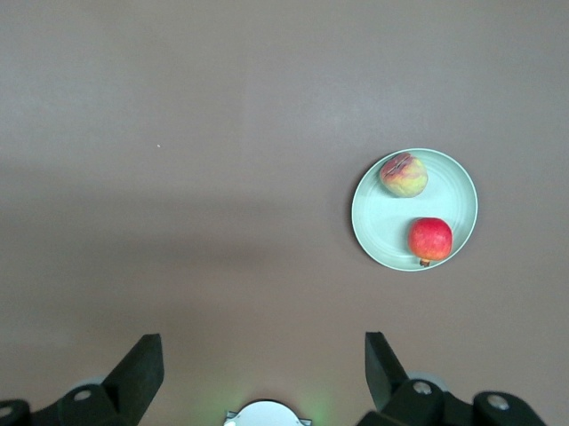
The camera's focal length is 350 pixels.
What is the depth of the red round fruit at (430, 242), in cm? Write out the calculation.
Actual size ≈ 7.3 cm
Edge pixels: (430, 217), (430, 260)
Apparent size = 260 - 217 = 43 px
Depth = focal length * actual size / apparent size = 350 * 7.3 / 43 = 59.4 cm
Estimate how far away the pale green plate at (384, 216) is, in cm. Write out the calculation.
Actual size ≈ 22.4 cm
Edge pixels: (352, 209), (476, 209)
Apparent size = 476 - 352 = 124 px
Depth = focal length * actual size / apparent size = 350 * 22.4 / 124 = 63.2 cm
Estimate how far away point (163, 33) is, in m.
0.604
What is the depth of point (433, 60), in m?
0.589
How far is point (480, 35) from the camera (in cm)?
57.8
